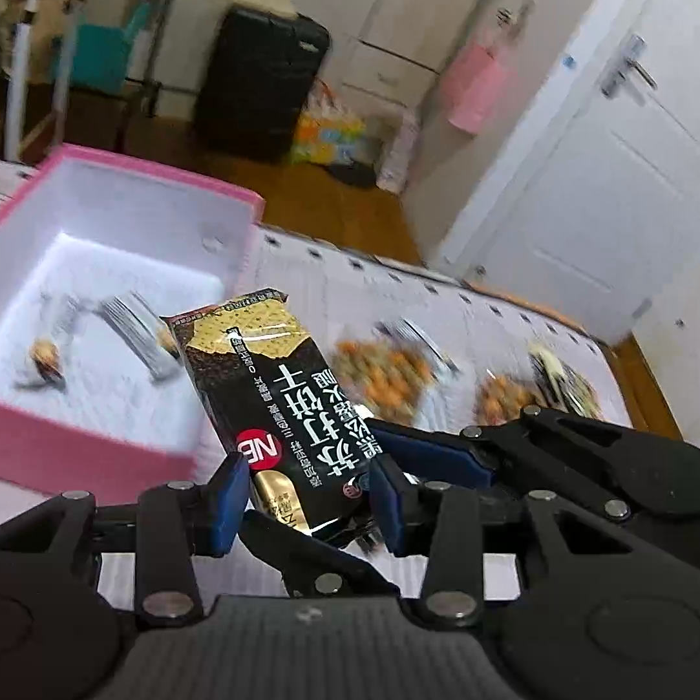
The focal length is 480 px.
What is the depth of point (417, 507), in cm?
10.6
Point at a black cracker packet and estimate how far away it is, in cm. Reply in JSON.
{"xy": [273, 400], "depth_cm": 18.9}
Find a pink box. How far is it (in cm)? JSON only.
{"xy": [97, 225], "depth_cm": 46.2}
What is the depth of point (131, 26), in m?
1.21
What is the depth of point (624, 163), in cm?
121.4
